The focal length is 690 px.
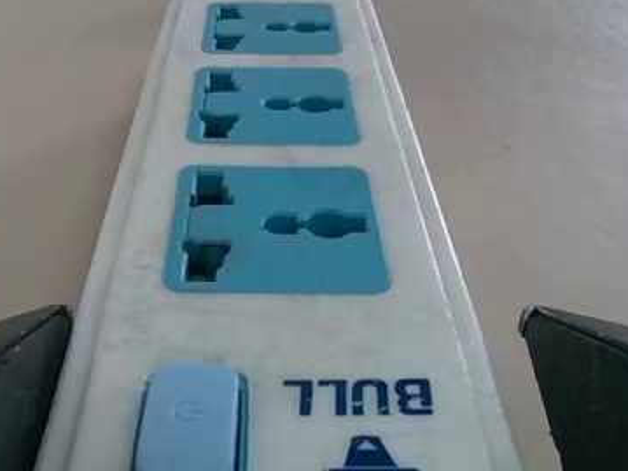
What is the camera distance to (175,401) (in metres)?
0.074

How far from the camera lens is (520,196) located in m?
0.180

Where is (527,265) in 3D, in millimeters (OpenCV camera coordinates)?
(47, 7, 160)

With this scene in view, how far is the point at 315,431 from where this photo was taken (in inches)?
2.96

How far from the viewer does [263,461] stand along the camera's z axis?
0.072 m

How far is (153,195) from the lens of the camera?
0.109m

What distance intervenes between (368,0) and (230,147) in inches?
3.17

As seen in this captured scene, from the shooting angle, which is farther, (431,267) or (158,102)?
(158,102)

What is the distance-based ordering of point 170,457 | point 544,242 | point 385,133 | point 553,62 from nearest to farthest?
point 170,457, point 385,133, point 544,242, point 553,62

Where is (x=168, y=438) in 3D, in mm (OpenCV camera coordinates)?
(-15, 21, 70)

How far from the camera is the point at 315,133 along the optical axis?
0.126 m

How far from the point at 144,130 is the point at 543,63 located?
161mm

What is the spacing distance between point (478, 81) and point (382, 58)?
0.084m

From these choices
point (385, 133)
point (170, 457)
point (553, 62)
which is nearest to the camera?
point (170, 457)

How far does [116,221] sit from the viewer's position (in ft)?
0.346

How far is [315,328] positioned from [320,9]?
0.109 meters

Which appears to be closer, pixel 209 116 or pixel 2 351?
pixel 2 351

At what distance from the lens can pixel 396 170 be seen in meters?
0.119

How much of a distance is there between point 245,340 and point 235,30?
0.317ft

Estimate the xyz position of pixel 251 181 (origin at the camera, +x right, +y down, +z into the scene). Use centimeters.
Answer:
(-1.0, -0.9, 11.3)

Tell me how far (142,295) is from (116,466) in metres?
0.027

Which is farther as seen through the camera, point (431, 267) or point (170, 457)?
point (431, 267)

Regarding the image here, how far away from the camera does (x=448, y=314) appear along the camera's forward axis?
9.2 cm
